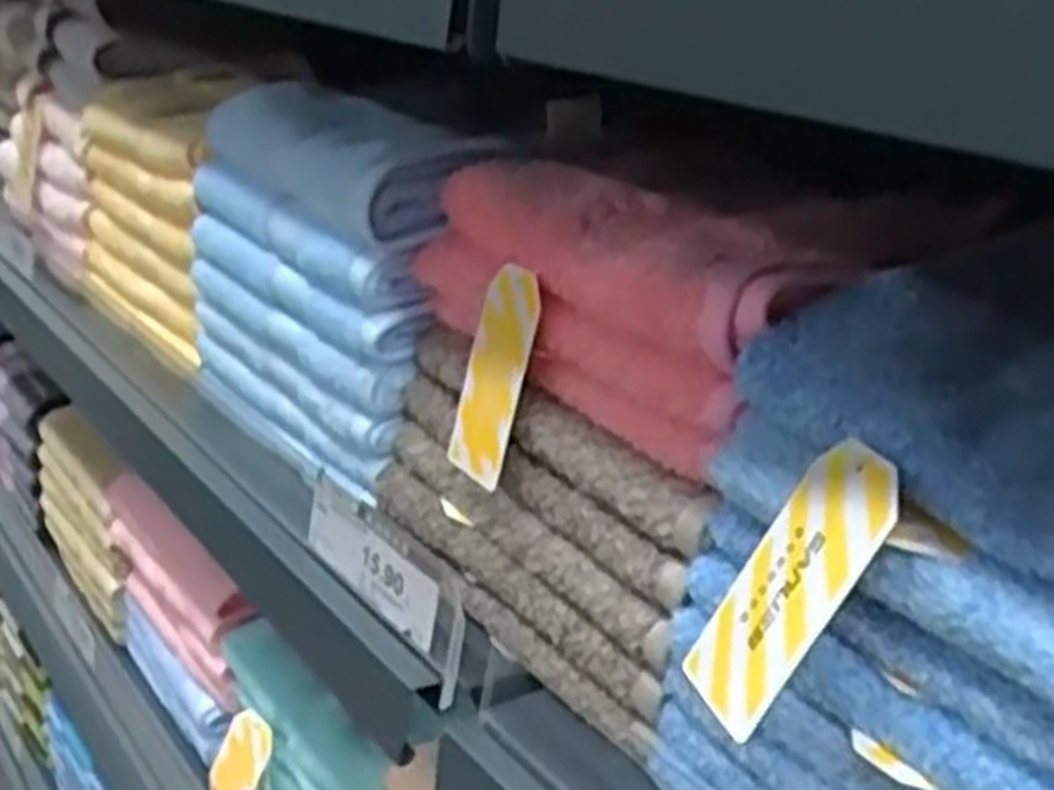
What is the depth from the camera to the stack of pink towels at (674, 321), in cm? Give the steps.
Edge pixels: (447, 178), (996, 223)
Real size across the line of sight ~ 22.0 cm
Size in the image = sqrt((996 - 447)**2 + (223 - 178)**2) = 551 px
Focal length ~ 1190 px
Distance from the camera = focal length * real size / size in the image = 1190 * 22.0 / 551 = 47.5 cm
